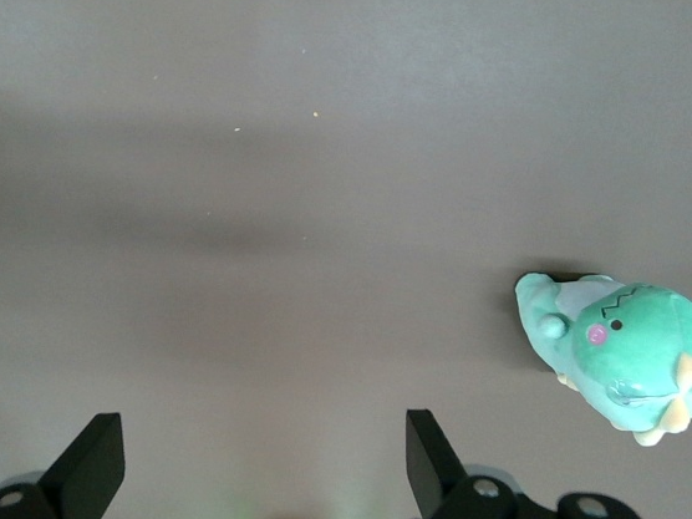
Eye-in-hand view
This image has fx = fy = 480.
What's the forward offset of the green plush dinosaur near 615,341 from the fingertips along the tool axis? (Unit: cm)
21.2 cm along the approach axis.
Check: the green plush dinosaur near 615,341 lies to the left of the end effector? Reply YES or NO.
NO
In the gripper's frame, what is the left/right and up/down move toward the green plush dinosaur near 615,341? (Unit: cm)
It's 26.8 cm to the right and 4.3 cm down in the gripper's frame.
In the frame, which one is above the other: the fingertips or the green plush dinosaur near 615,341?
The green plush dinosaur near 615,341 appears above the fingertips in the frame.
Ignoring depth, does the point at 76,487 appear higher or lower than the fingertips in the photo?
In the photo, the point at 76,487 appears lower than the fingertips.
